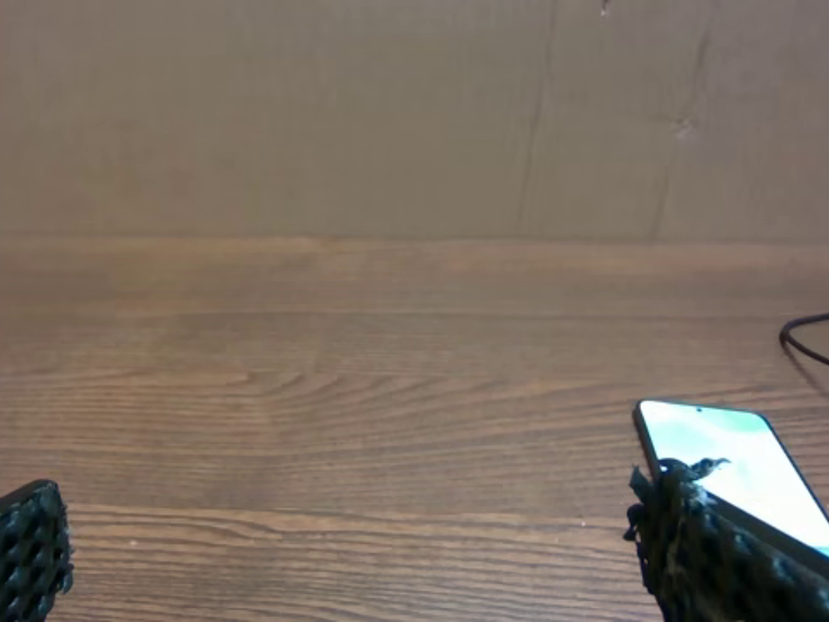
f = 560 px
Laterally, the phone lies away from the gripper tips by 8 in to the right.
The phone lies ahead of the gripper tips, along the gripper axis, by 8 in.
